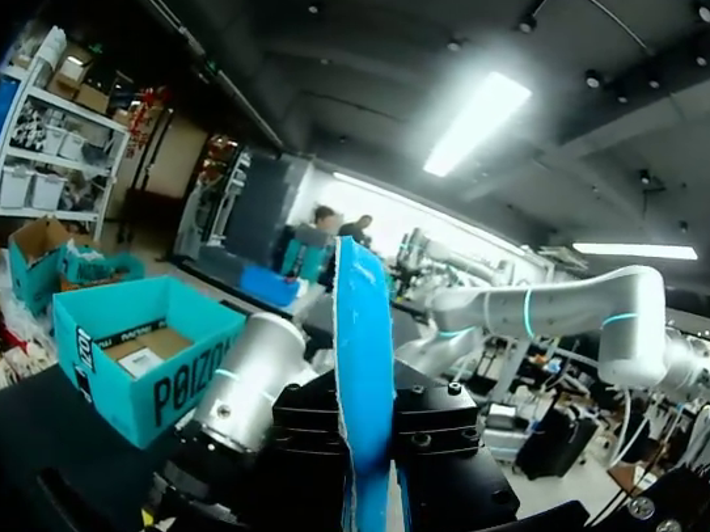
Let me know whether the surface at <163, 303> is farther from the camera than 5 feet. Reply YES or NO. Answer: NO
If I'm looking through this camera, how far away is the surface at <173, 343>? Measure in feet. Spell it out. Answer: two feet
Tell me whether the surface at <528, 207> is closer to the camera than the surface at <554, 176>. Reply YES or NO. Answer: NO
